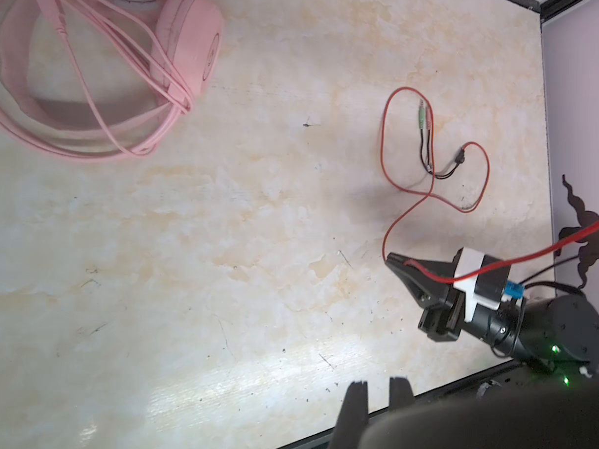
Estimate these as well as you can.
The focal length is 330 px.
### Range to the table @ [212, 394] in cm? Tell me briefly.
The table @ [212, 394] sits about 44.7 centimetres away.

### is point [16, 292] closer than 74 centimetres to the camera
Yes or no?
yes

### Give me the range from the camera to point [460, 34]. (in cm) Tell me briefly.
Somewhere near 57.1 centimetres.

